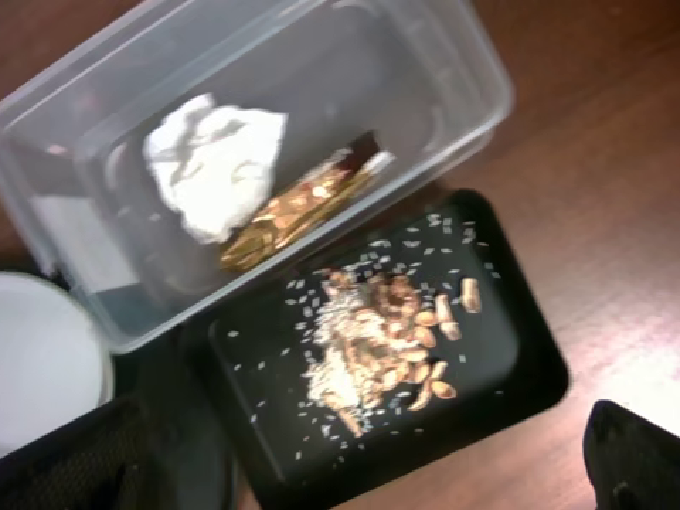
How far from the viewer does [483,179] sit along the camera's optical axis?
0.387 m

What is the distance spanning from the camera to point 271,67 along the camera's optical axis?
0.397 meters

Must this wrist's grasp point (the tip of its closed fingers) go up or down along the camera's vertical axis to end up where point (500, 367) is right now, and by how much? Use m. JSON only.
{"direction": "down", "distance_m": 0.062}

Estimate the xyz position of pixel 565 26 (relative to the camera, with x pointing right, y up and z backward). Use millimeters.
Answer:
(192, 194, -377)

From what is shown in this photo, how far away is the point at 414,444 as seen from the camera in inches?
15.51

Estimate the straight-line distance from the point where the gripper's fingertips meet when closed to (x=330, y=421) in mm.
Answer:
325

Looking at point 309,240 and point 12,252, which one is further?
point 12,252

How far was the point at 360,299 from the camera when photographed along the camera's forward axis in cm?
39.2

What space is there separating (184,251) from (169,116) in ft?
0.369

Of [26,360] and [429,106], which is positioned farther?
[26,360]

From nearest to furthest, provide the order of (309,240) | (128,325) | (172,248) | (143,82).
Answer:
(309,240) < (128,325) < (143,82) < (172,248)

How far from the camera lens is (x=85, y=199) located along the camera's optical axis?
1.257ft

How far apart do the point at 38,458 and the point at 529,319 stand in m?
0.372

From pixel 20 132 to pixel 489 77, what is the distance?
32.3cm

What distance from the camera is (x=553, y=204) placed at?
0.382 m

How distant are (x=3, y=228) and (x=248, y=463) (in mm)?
305

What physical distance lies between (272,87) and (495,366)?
30.6 cm

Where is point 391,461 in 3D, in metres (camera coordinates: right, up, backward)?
(0.045, -0.178, -0.395)

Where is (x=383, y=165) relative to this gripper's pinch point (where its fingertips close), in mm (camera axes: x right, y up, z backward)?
(31, 107, -274)

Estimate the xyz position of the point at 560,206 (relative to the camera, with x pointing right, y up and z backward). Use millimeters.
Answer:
(188, 42, -382)

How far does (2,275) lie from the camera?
0.405 m

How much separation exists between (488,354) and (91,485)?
353mm

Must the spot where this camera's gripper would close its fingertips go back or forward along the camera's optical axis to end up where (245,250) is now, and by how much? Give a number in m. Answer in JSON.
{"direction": "forward", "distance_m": 0.281}

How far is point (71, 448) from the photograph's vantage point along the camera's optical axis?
7.5 cm

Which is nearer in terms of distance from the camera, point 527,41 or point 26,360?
point 527,41

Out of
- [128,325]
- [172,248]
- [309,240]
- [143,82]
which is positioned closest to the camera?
[309,240]

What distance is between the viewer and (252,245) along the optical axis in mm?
376
